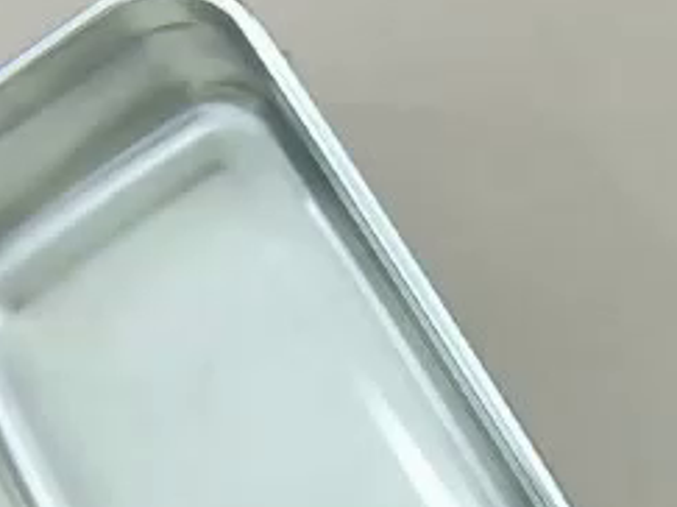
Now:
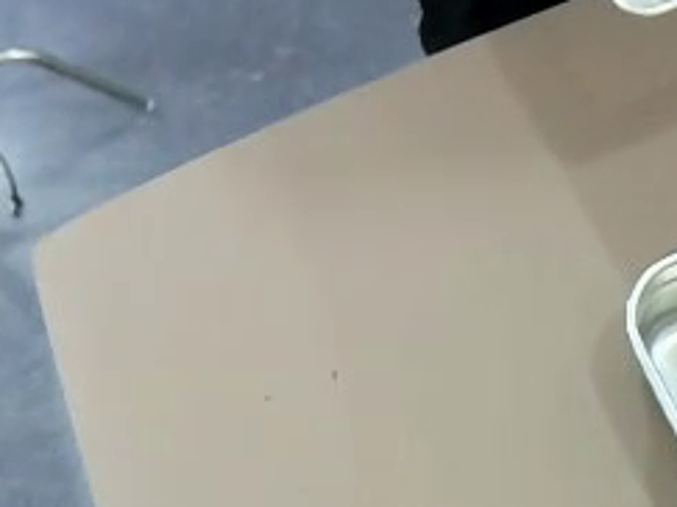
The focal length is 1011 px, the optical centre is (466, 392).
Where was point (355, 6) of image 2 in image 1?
out of view
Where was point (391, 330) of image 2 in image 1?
out of view
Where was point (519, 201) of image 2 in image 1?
out of view
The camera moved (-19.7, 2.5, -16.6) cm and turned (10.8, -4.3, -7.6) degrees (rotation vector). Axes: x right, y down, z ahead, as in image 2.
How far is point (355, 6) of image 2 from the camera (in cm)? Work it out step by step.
Match in image 1: out of view, so can't triangulate
Depth by eye ≈ 156.7 cm
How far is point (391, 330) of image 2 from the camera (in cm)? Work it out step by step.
Match in image 1: out of view, so can't triangulate
Depth by eye ≈ 46.1 cm
